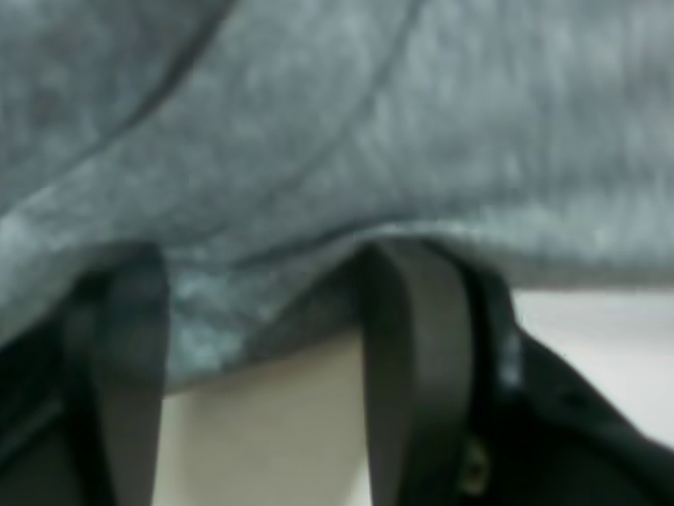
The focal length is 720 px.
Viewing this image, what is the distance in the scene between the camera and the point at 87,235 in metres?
0.104

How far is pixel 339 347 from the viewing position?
11.4 centimetres

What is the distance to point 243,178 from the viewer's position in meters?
0.104

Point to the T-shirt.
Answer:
(612, 47)

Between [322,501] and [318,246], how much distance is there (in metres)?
0.046

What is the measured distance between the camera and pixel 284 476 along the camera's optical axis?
0.396 feet

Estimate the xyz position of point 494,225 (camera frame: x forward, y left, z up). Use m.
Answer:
(0.109, -0.023, 0.004)

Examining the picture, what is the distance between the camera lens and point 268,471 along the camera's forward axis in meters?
0.121

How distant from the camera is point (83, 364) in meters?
0.081

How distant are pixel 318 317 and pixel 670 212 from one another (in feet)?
0.177

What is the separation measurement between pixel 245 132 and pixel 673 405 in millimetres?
83

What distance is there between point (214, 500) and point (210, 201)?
0.053m

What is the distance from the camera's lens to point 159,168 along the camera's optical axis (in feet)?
0.338

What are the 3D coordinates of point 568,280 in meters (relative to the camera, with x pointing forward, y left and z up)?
(0.112, -0.035, -0.005)

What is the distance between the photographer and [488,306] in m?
0.089
